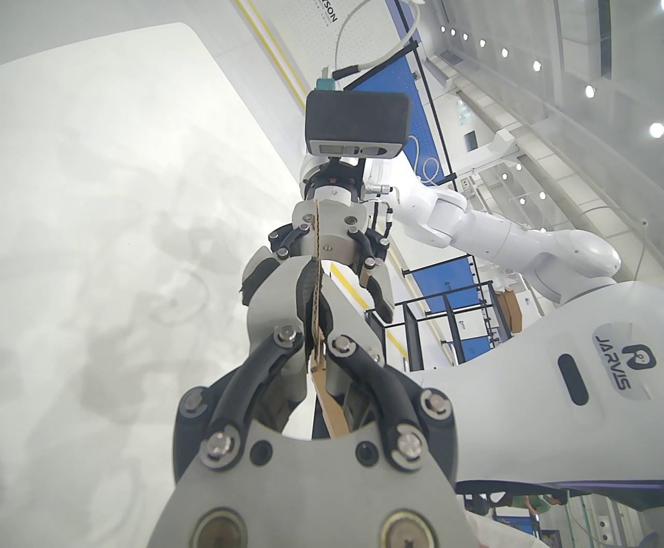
Point 88,297 — depth? No need to be exact.
The estimated depth of point 88,297 from the camera is 218 millimetres.
Please report the distance between the lens and point 544,462. No need to be exact.
In camera coordinates, point 544,462 has a depth of 318 millimetres.
Who is nearer to the camera, point 465,213 or point 415,273?
Of the two, point 465,213 and point 415,273, the one nearest the camera is point 465,213.
What's the spatial distance between point 415,273 and point 553,524? No need to be exact.
As the crow flies, point 415,273 to point 553,524 is 4027 millimetres.
how far point 544,462 from point 465,213
No need to be exact.
distance from point 544,462 to point 465,213 is roughly 409 millimetres
what is distance of point 451,473 to the camera
No need to be exact.
The depth of point 451,473 is 58 millimetres.
